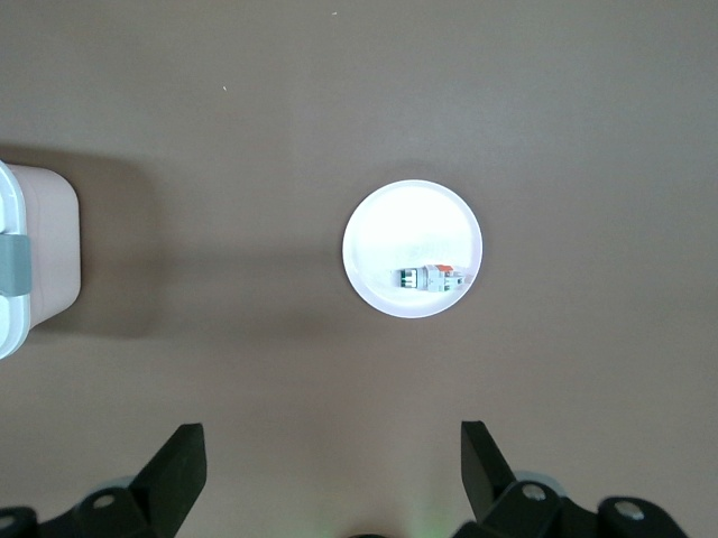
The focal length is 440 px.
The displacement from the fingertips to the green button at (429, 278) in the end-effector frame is ten centimetres to the right, zero centimetres up and forty centimetres forward.
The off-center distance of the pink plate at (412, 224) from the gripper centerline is eight centimetres to the right.
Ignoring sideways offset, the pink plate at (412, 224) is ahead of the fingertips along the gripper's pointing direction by forty-three centimetres.
